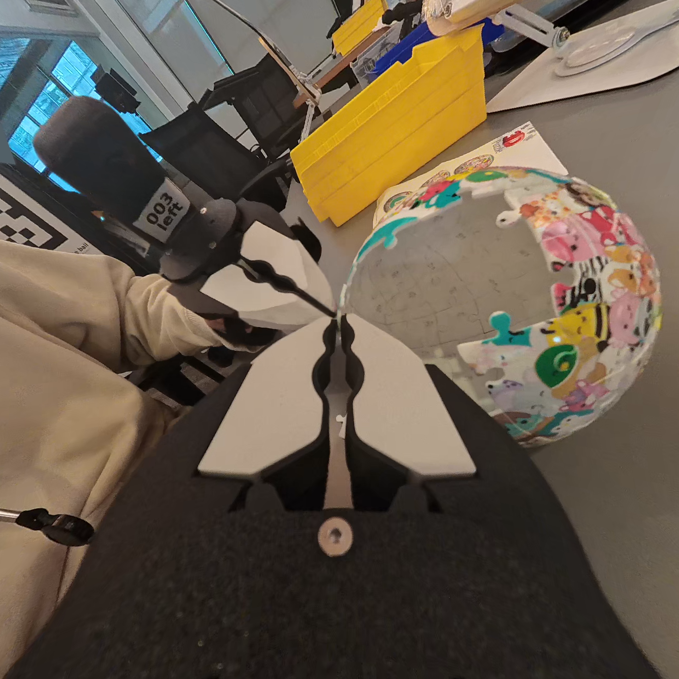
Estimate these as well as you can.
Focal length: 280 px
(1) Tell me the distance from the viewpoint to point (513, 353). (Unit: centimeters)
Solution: 8.9 cm
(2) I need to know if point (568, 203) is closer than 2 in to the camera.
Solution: No
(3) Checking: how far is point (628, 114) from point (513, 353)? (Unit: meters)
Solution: 0.356 m
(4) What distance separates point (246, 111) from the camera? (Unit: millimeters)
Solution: 1629 mm
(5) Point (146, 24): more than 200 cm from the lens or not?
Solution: Yes
